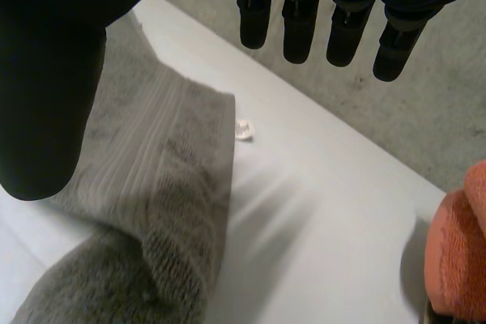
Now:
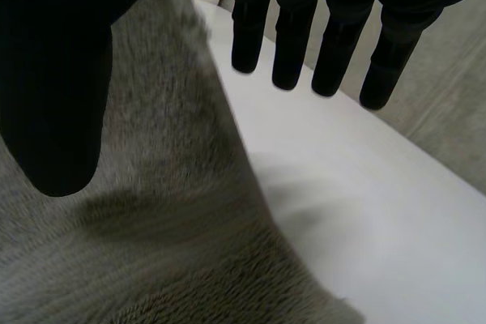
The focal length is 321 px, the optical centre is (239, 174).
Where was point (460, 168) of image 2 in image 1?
[288, 76]
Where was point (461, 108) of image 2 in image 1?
[282, 28]
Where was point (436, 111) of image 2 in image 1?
[267, 32]
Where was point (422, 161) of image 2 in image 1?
[258, 73]
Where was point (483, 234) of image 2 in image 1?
[288, 115]
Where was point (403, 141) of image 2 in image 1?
[246, 59]
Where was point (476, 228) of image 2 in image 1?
[285, 112]
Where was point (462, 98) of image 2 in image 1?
[281, 20]
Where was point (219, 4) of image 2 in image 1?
out of view
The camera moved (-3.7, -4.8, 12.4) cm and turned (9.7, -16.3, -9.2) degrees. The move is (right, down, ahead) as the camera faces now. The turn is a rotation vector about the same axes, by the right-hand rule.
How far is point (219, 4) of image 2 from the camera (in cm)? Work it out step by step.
Match in image 1: out of view, so can't triangulate
Depth ≈ 79.7 cm
